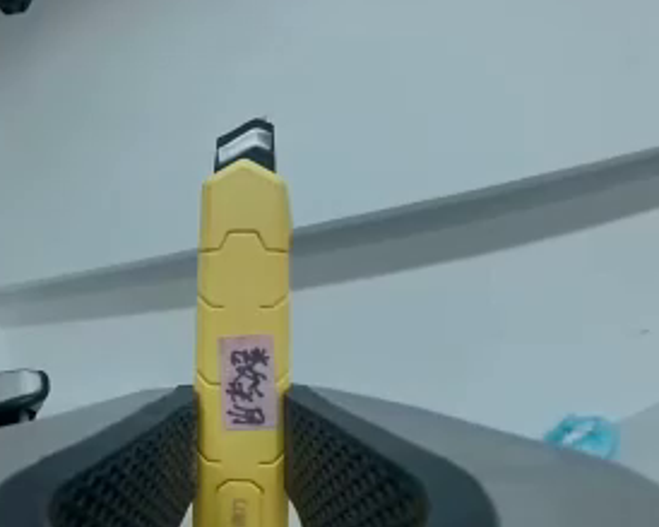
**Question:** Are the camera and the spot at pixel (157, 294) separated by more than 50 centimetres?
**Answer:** yes

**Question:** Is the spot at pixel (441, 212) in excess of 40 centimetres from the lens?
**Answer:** yes

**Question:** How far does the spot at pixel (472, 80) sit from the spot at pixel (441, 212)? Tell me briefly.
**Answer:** roughly 37.8 centimetres

